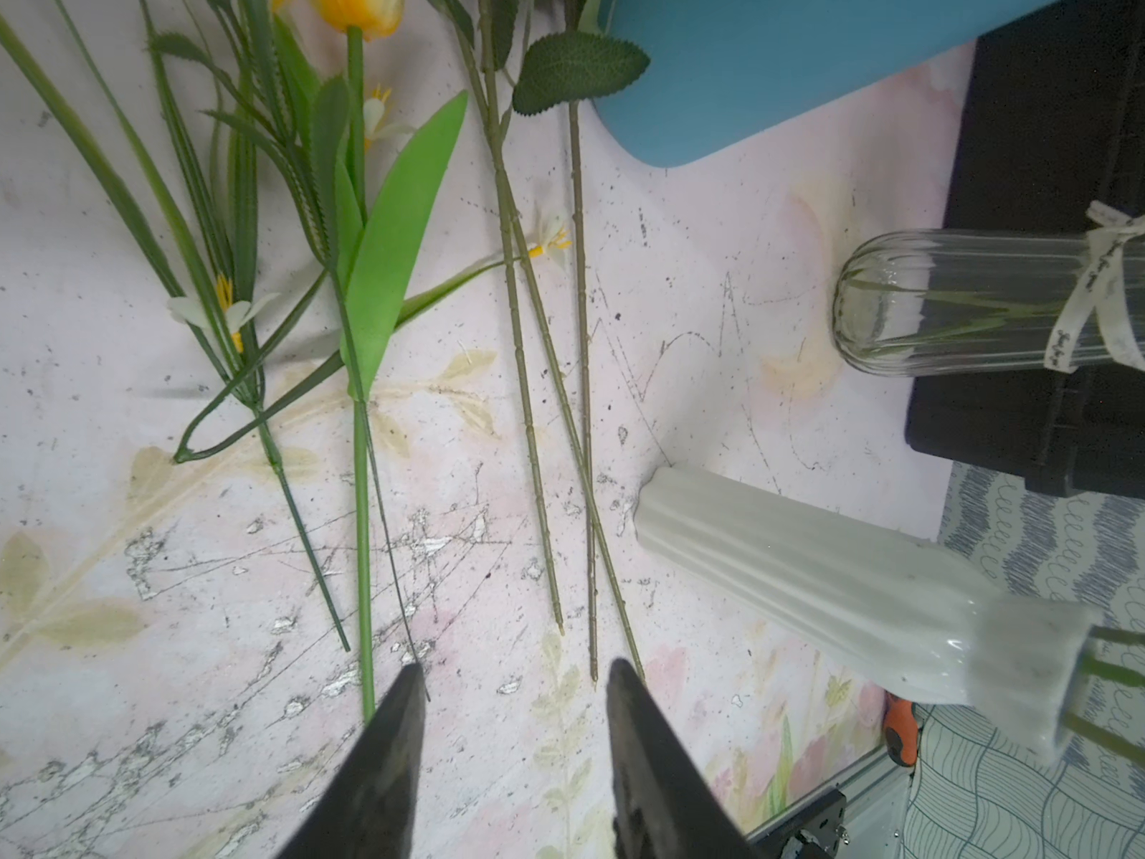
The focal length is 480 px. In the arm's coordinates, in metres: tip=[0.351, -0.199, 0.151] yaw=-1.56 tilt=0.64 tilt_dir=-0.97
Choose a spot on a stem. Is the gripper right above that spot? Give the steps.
Stem: pixel (1074, 723)
Going straight down, the gripper lands at: (360, 512)
Offset right in the image ≈ 0.173 m
Offset up in the image ≈ -0.047 m
Image right, in the arm's axes = (cos(yaw), sin(yaw)) = (cos(-1.56), sin(-1.56)) = (0.011, -1.000)
Image up, in the arm's axes = (-sin(yaw), cos(yaw)) = (1.000, 0.011)
Move = offset right · image right + offset up · image up = 0.173 · (0.011, -1.000) + (-0.047) · (1.000, 0.011) = (-0.045, -0.174) m
Goal = tip + move = (0.351, -0.199) + (-0.045, -0.174) = (0.306, -0.373) m
Distance to move = √((-0.045)² + (-0.174)²) = 0.180 m
Lined up (within 0.02 m)? 0.180 ≥ 0.02, so no
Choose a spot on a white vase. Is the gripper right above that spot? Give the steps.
White vase: pixel (892, 603)
Going straight down, the gripper lands at: (360, 512)
Offset right in the image ≈ 0.165 m
Offset up in the image ≈ -0.028 m
Image right, in the arm's axes = (cos(yaw), sin(yaw)) = (cos(-1.56), sin(-1.56)) = (0.011, -1.000)
Image up, in the arm's axes = (-sin(yaw), cos(yaw)) = (1.000, 0.011)
Move = offset right · image right + offset up · image up = 0.165 · (0.011, -1.000) + (-0.028) · (1.000, 0.011) = (-0.026, -0.165) m
Goal = tip + move = (0.351, -0.199) + (-0.026, -0.165) = (0.325, -0.364) m
Distance to move = √((-0.026)² + (-0.165)²) = 0.167 m
Lined up (within 0.02 m)? 0.167 ≥ 0.02, so no
